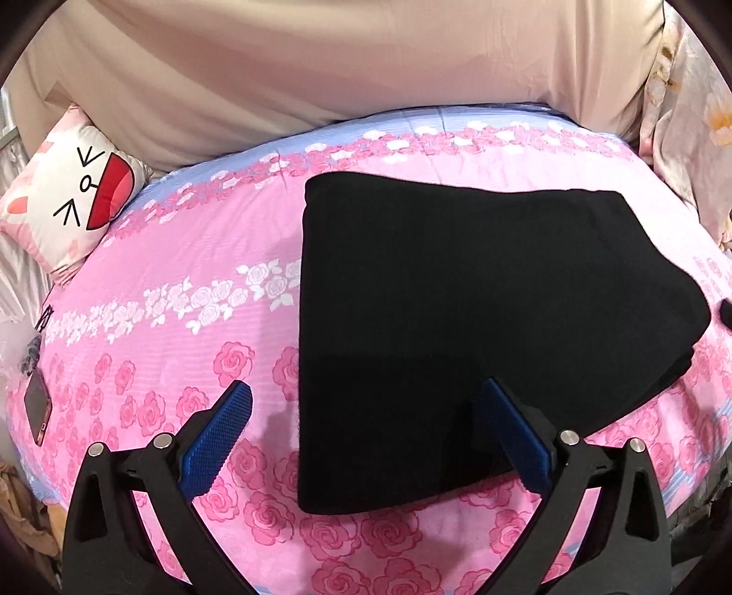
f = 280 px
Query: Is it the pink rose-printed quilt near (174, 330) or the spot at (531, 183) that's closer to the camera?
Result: the pink rose-printed quilt near (174, 330)
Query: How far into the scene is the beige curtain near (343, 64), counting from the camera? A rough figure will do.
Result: 33 cm
